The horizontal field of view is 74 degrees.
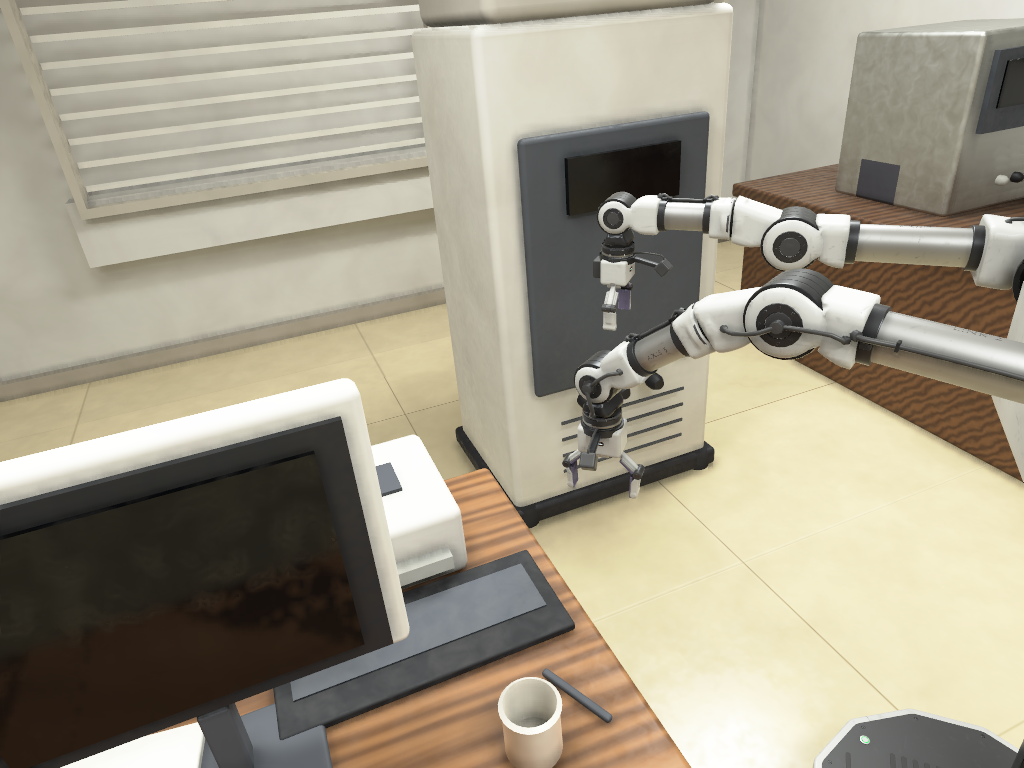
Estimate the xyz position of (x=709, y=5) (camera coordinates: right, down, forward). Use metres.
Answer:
(0.601, -1.153, 2.073)

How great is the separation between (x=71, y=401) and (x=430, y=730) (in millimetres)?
3701

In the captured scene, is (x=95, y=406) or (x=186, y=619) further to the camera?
(x=95, y=406)

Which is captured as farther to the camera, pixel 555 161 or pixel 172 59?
pixel 172 59

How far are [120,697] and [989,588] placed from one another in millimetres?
2448

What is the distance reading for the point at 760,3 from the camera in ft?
15.670

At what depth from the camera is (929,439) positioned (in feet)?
9.593

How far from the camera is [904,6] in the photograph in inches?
150.49

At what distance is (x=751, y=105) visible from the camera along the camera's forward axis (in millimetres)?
5099

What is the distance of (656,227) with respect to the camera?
1.245m

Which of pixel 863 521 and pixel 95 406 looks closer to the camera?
pixel 863 521

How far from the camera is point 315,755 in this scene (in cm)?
103.9

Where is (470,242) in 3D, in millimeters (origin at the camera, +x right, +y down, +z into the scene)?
(-141, -481, 2314)

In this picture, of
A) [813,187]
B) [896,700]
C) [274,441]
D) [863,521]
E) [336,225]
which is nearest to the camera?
[274,441]

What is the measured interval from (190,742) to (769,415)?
9.044 feet

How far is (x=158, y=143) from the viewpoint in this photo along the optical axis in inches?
147.75

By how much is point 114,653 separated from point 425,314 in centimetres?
386.9

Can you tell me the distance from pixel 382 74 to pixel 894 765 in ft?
13.223

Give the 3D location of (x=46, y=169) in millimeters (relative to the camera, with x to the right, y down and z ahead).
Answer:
(-2468, -1137, 3608)

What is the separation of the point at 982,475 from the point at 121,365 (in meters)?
4.471

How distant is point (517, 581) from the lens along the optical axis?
1314 millimetres

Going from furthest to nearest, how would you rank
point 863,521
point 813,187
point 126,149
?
point 126,149 > point 813,187 > point 863,521

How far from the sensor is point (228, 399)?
374.8 cm
